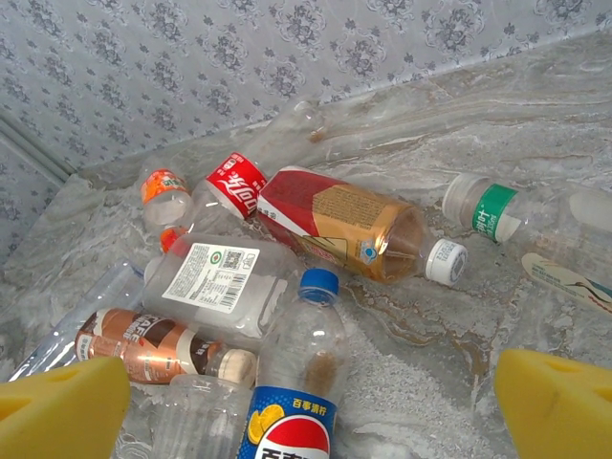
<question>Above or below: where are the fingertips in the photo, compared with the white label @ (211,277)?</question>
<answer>In the photo, the fingertips are below the white label @ (211,277).</answer>
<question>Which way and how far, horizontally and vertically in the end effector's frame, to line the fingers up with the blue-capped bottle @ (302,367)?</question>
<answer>The alignment correction needed for the blue-capped bottle @ (302,367) in the end effector's frame is 0.4 centimeters to the left and 13.0 centimeters down.</answer>
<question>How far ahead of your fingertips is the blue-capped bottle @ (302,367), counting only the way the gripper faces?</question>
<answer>Along the gripper's pointing direction, the blue-capped bottle @ (302,367) lies ahead of the fingertips by 12.9 centimeters.</answer>
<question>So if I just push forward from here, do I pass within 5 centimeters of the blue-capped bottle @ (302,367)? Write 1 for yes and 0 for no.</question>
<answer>0</answer>
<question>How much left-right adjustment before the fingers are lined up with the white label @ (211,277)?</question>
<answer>Lining my fingers up with the white label @ (211,277) takes a sideways move of 8.4 centimeters to the left.</answer>
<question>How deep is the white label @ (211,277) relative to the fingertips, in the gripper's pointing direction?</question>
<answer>Along where the gripper points, the separation between its tips and the white label @ (211,277) is 20.9 centimeters.</answer>
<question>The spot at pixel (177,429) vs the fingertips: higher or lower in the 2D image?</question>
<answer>In the 2D image, the spot at pixel (177,429) appears lower than the fingertips.</answer>
